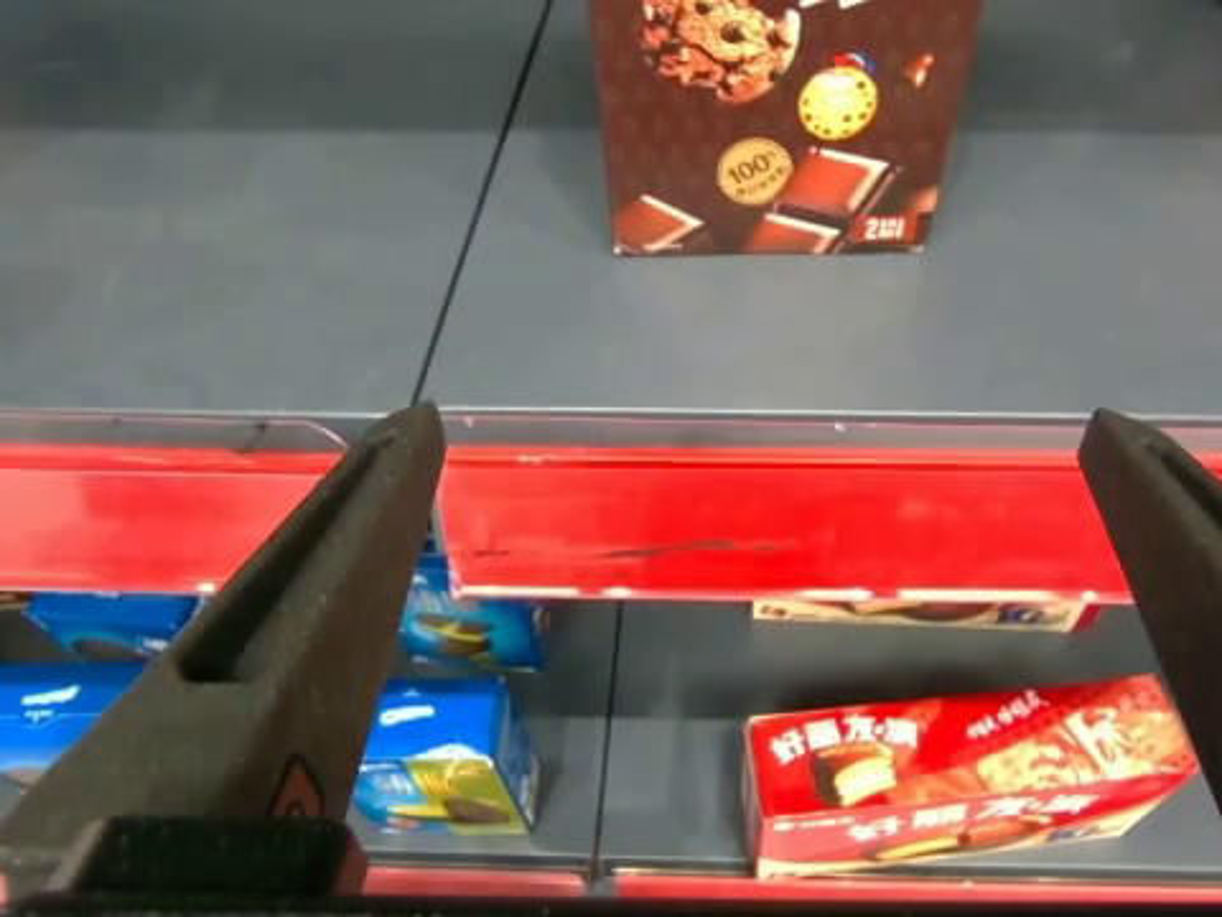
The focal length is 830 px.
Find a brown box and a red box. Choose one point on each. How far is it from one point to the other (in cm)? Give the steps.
Brown box: pixel (777, 100), depth ≈ 20.0 cm
Red box: pixel (892, 785), depth ≈ 42.5 cm
Offset across the image ≈ 26.6 cm
Depth offset = 42.5 - 20.0 = 22.5 cm
Straight-line distance = √(offset across the image² + depth offset²) = √(26.6² + 22.5²) = 34.8 cm
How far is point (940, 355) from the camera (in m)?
0.21
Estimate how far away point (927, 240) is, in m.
0.24
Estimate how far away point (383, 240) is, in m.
0.24
